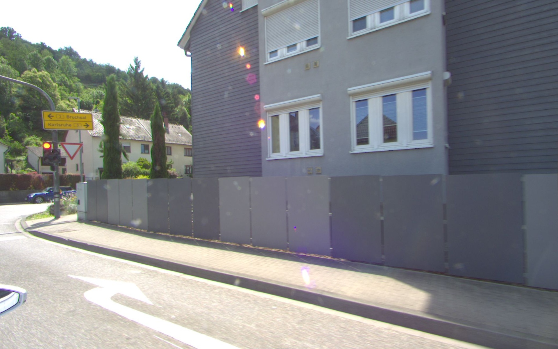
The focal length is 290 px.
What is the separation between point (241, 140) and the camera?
33.9ft

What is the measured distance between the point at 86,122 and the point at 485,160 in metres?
14.8

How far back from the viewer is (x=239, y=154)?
10372 millimetres

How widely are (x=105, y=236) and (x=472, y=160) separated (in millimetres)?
9114

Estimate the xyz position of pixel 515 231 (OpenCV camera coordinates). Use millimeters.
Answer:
(3122, 658, 3773)

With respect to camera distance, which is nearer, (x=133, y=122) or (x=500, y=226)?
(x=500, y=226)

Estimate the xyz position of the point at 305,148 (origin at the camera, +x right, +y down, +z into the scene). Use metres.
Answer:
(0.69, -0.80, 7.57)

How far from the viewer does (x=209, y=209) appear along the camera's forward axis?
22.0ft

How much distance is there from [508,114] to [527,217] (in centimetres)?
356

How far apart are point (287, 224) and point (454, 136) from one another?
4.49 m

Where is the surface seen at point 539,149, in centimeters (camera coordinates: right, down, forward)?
(536, -59, 588)

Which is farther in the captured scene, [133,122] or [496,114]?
[133,122]

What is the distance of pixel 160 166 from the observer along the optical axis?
45.8 feet

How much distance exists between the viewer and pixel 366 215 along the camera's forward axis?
4.80m

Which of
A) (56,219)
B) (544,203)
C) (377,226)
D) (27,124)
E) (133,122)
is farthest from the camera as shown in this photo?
(27,124)

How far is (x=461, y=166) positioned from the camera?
6617mm

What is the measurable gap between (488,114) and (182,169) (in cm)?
4477

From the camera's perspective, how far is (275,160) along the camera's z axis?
8030 mm

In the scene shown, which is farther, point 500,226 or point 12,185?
point 12,185

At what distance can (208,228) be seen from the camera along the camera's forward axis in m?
6.70

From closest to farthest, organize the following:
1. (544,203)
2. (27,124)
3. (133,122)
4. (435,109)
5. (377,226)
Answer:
(544,203) < (377,226) < (435,109) < (133,122) < (27,124)

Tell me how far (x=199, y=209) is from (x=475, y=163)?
6.49m

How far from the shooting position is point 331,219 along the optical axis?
516 centimetres
